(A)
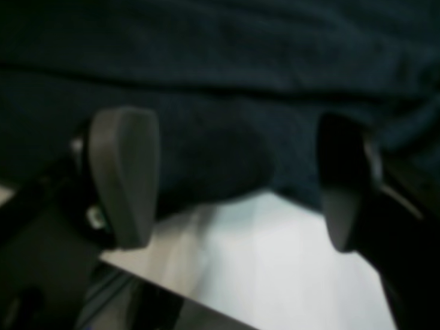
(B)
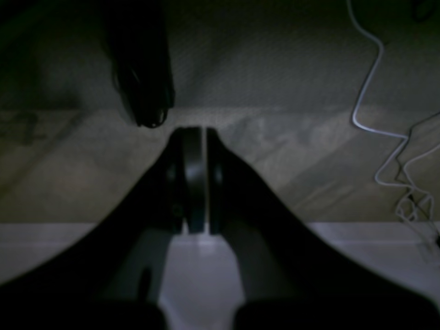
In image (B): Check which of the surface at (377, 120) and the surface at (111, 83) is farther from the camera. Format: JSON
{"result": "surface at (377, 120)"}
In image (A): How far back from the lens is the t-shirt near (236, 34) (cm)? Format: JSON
{"result_cm": 16.3}
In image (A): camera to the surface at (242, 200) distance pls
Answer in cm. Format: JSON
{"result_cm": 16.6}
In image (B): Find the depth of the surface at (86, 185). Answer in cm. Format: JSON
{"result_cm": 81.5}
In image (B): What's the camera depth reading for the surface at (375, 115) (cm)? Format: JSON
{"result_cm": 69.2}
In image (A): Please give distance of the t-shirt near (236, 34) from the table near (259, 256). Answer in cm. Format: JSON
{"result_cm": 11.2}
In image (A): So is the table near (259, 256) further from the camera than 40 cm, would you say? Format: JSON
{"result": false}
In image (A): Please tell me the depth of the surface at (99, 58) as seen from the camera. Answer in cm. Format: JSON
{"result_cm": 17.0}
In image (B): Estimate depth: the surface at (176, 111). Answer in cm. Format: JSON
{"result_cm": 63.9}
